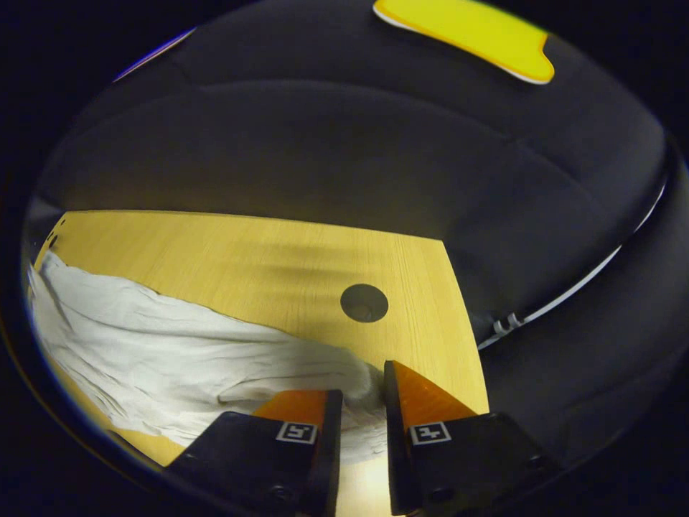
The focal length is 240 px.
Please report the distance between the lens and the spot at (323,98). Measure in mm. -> The spot at (323,98) sits about 158 mm away.
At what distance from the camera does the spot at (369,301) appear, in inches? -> The depth is 10.2 in.
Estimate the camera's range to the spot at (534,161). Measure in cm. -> Roughly 17.8 cm from the viewpoint.
